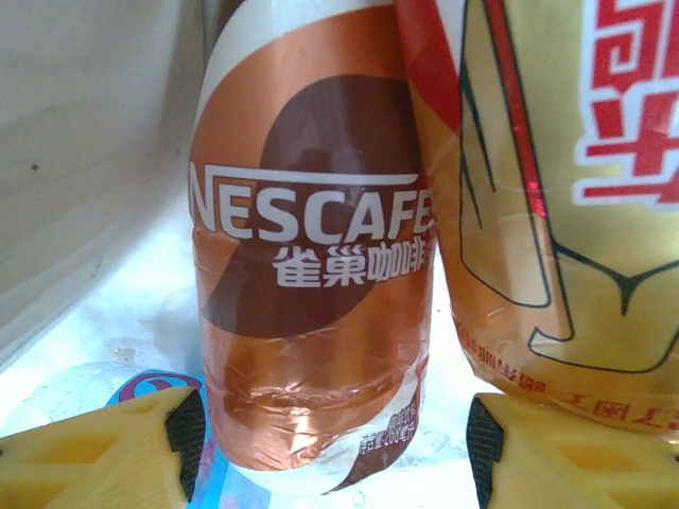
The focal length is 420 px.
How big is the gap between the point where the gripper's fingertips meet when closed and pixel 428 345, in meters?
0.03

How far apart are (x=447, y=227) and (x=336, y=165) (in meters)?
0.02

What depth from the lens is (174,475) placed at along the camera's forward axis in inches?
3.10

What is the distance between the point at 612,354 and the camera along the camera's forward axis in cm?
6.4

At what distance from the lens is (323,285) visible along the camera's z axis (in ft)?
0.26

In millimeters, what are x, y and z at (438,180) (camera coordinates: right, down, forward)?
(19, -14, 74)

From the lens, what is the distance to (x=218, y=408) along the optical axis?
97 millimetres

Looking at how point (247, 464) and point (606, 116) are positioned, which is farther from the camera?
point (247, 464)

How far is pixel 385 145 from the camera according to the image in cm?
7.4

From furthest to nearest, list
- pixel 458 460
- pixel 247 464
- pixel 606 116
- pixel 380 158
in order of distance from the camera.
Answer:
pixel 458 460 > pixel 247 464 > pixel 380 158 > pixel 606 116

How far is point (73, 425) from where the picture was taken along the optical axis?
7.2 cm

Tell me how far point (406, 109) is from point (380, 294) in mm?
35

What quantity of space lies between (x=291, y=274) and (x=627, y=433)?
6.4cm

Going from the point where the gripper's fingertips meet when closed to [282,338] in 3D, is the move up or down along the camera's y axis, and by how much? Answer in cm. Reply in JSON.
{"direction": "up", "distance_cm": 1.8}

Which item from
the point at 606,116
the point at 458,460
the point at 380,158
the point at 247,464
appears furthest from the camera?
the point at 458,460

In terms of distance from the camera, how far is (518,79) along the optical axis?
0.06 m

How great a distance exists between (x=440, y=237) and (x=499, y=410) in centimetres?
3.5

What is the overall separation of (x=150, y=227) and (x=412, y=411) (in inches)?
4.19

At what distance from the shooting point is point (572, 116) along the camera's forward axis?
5.5 centimetres

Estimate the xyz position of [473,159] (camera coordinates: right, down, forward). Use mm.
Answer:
(22, -15, 65)

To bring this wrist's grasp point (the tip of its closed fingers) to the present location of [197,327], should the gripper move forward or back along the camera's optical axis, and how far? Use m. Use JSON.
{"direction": "forward", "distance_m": 0.073}

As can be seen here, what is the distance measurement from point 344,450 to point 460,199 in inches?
2.39

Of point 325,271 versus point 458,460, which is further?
point 458,460

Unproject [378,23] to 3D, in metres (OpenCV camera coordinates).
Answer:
(0.008, -0.039, 0.069)

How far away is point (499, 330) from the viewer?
76mm

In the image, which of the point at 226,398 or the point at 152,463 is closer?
the point at 152,463

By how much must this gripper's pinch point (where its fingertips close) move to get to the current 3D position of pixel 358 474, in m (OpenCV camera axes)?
(0.005, 0.016, 0.003)
